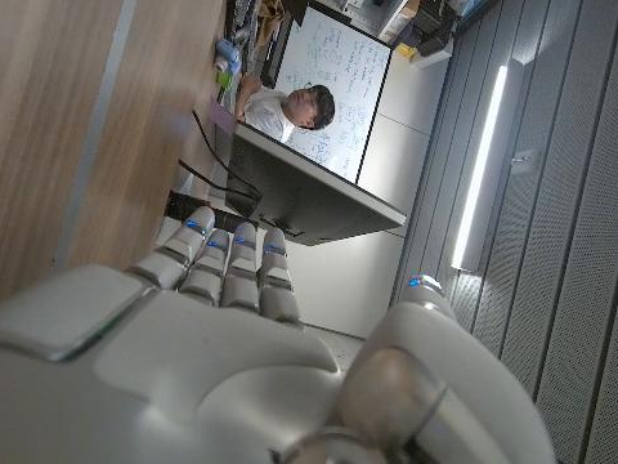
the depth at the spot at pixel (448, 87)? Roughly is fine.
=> 260 cm
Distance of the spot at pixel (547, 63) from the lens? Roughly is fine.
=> 170 cm
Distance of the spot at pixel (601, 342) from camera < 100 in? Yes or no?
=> yes
